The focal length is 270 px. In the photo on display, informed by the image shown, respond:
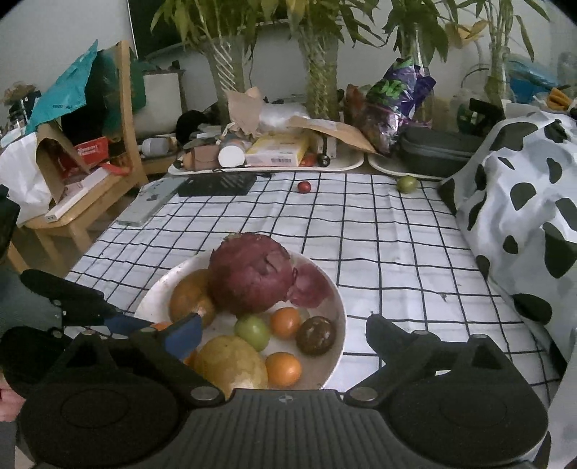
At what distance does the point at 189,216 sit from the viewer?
429mm

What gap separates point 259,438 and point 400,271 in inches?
11.03

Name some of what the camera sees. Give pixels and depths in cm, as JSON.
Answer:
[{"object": "green fruit", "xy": [406, 183], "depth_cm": 40.2}, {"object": "dark fruit", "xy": [316, 336], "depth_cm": 20.8}, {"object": "wooden chair", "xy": [83, 201], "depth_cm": 65.0}, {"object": "red cabbage", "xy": [251, 276], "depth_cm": 21.7}, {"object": "white plate", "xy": [333, 357], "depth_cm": 19.4}, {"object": "small red fruit", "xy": [303, 186], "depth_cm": 43.3}]

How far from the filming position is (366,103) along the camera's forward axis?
482 millimetres

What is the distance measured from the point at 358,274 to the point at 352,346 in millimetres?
90

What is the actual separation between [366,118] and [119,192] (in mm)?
806

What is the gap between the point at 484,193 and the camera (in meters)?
0.296

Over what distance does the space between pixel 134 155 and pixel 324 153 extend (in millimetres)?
720

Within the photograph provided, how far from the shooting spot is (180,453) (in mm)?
36

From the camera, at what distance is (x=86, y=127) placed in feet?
2.459

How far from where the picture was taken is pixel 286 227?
1.217 feet

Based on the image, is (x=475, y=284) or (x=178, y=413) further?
(x=475, y=284)

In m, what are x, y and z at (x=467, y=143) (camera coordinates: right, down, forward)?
(0.335, -0.197, 0.383)

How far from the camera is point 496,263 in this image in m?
0.256

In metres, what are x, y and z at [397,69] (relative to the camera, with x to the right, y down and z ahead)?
(0.217, -0.350, 0.401)

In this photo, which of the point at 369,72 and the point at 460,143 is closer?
the point at 460,143

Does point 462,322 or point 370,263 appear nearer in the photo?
point 462,322

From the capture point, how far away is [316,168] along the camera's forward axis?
47.5cm
